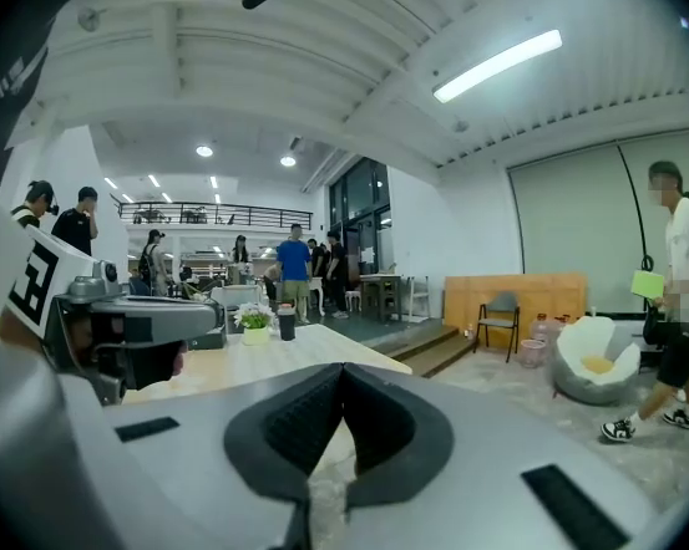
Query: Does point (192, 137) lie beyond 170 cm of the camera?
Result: Yes
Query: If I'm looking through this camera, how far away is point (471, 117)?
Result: 157 cm
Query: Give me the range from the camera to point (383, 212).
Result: 476 cm
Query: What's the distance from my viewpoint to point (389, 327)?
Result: 262 cm
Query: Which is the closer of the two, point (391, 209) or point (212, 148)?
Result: Point (391, 209)
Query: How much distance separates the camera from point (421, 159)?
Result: 258 cm
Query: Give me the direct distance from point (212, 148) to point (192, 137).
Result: 79 cm
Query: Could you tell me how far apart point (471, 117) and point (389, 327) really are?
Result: 297 cm
